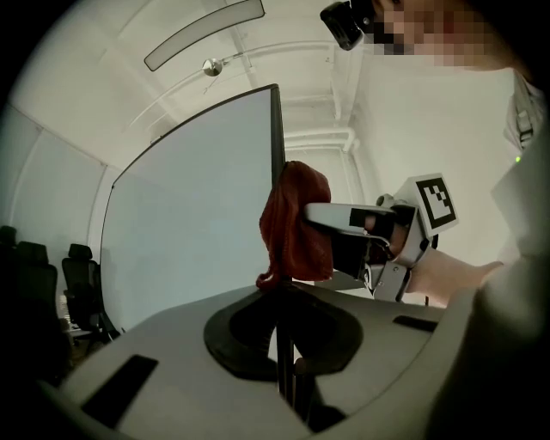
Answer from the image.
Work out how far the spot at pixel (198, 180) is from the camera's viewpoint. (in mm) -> It's about 221mm away.
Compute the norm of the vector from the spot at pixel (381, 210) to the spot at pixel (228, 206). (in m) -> Just about 0.199m.
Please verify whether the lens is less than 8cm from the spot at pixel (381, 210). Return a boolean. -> False
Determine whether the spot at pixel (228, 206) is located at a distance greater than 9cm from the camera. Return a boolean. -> True
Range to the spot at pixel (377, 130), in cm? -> It's about 135.8cm away.
